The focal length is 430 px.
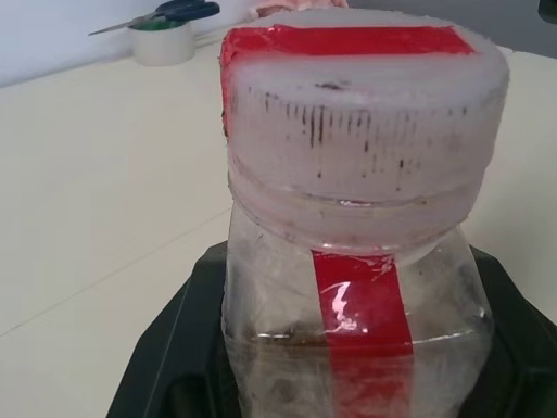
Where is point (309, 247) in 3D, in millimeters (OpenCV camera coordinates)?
(4, 5, 60)

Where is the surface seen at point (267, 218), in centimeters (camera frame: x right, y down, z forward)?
(-0.1, 0.1, 6.1)

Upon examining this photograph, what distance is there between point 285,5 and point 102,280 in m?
0.532

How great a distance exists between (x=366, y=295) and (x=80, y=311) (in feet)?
0.780

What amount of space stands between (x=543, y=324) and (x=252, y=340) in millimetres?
43

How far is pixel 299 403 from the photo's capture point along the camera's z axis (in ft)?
0.206

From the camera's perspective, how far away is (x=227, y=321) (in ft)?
0.212

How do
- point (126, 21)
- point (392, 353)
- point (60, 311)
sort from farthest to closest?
point (126, 21), point (60, 311), point (392, 353)

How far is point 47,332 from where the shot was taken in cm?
24.3

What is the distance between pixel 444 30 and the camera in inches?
2.61

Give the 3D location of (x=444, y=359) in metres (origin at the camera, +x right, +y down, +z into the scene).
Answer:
(0.023, 0.021, 0.059)

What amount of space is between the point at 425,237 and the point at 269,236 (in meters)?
0.022

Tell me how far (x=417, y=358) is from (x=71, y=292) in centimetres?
25.4

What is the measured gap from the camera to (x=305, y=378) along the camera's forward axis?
0.061 metres

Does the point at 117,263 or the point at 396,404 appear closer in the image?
the point at 396,404

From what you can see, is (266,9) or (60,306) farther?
(266,9)

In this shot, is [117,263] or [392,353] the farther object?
[117,263]

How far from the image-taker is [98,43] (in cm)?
57.0

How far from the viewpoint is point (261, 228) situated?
0.063m

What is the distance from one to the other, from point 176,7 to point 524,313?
613mm

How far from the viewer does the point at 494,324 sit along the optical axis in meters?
0.061

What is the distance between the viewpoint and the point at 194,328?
64 millimetres

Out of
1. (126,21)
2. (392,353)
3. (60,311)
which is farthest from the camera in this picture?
(126,21)
